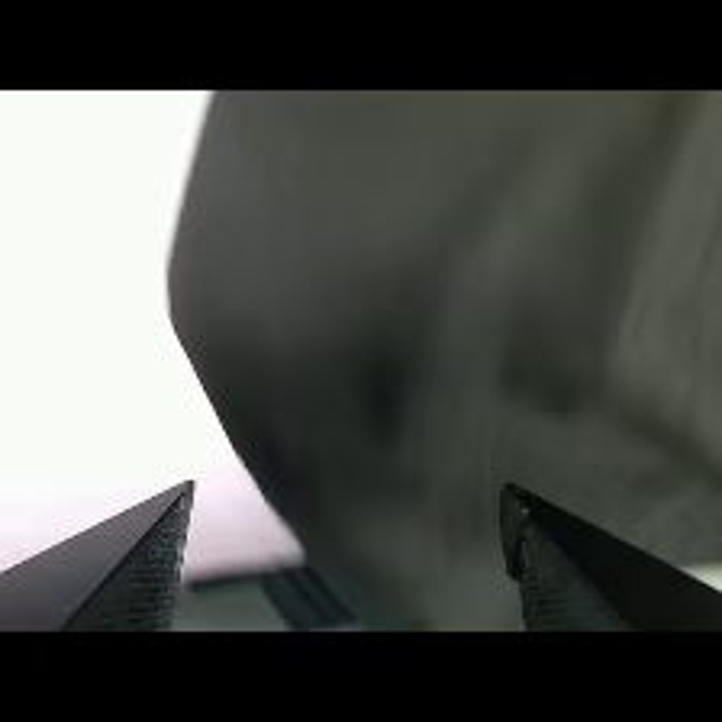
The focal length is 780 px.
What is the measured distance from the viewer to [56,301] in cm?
18.5

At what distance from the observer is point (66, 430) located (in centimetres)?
20.0

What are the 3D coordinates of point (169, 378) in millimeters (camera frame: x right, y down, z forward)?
(-45, 1, 208)

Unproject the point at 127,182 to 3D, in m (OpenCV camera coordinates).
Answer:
(-0.049, -0.045, 0.181)

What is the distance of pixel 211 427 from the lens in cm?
22.2

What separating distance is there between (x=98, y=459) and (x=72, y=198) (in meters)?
0.071

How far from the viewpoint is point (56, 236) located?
0.179 metres

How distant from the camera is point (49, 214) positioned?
17.6 centimetres

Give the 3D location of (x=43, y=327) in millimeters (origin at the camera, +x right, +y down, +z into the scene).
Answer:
(-70, -11, 186)

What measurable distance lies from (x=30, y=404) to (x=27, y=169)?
0.058m

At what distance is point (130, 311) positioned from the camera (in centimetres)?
19.5

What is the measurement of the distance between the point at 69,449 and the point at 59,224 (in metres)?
0.060

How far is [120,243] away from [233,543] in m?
0.106

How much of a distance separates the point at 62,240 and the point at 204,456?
0.248 ft

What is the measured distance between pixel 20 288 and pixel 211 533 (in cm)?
9.8

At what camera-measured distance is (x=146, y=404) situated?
20.8 centimetres

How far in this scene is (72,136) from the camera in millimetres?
172

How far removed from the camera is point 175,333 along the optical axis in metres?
0.203
